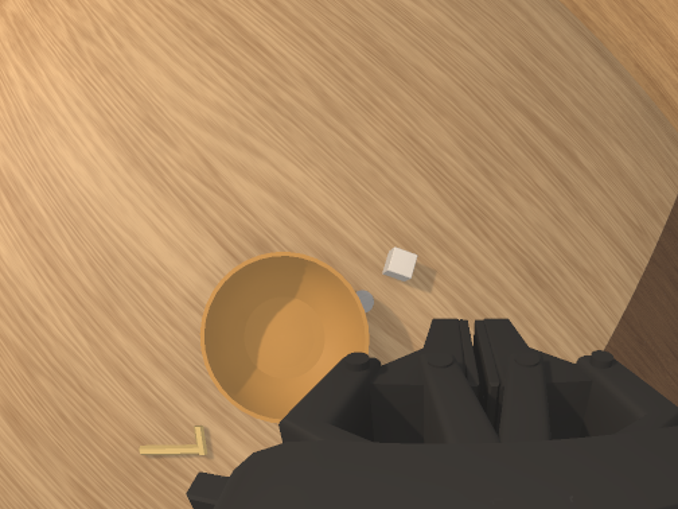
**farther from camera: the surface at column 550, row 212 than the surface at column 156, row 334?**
Yes

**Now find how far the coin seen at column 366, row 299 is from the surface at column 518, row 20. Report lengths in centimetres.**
39.2 cm

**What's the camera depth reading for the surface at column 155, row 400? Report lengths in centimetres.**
30.2 cm

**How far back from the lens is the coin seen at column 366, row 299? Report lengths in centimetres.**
33.8 cm

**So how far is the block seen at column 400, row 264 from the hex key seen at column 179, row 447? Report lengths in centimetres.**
22.9 cm

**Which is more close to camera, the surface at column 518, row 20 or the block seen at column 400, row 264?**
The block seen at column 400, row 264

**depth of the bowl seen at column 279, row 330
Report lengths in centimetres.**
32.2 cm

